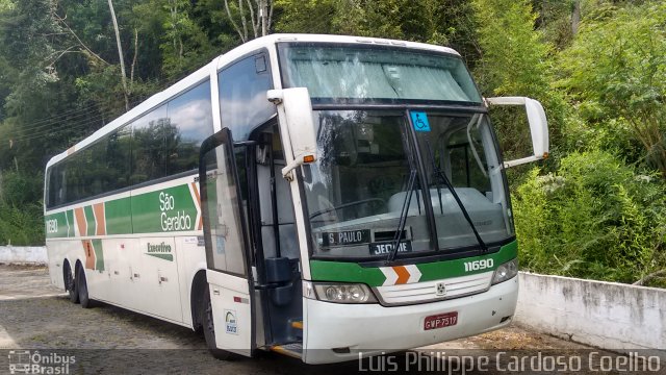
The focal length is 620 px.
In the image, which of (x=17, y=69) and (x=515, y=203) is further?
(x=17, y=69)

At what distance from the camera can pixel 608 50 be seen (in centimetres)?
971

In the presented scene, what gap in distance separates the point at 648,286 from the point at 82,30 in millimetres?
30338

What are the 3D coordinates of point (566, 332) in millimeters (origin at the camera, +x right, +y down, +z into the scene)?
(2868, 1782, 7609)

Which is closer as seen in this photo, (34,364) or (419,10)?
(34,364)

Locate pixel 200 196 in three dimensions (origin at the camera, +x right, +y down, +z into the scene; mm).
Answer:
(-1504, 100, 7027)

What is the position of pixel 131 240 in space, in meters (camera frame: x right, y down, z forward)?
(-3.19, 0.83, 9.84)

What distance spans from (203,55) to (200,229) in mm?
19612

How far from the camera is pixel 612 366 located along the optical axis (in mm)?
6504

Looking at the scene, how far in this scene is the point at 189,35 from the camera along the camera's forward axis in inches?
1046

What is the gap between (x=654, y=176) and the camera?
29.6 feet

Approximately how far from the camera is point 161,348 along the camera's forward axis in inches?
332

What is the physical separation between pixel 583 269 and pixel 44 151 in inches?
1353

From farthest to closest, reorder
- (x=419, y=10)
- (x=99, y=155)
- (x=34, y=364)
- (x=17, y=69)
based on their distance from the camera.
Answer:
(x=17, y=69), (x=419, y=10), (x=99, y=155), (x=34, y=364)

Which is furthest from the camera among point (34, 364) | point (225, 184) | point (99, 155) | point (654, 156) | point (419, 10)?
point (419, 10)

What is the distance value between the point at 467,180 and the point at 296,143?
1982 mm

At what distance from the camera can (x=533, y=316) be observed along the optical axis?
818cm

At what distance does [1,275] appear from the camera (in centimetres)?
2322

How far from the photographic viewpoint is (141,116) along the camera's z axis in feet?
31.8

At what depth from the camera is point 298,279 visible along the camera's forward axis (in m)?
5.84

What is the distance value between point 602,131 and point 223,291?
7.17 metres

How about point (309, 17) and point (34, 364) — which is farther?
point (309, 17)

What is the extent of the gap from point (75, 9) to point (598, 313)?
98.5ft
